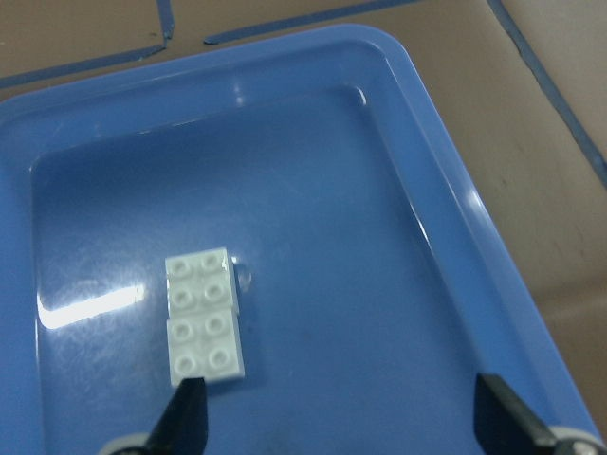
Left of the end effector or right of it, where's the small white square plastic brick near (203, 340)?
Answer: left
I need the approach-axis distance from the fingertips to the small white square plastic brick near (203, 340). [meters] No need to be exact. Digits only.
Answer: 0.05
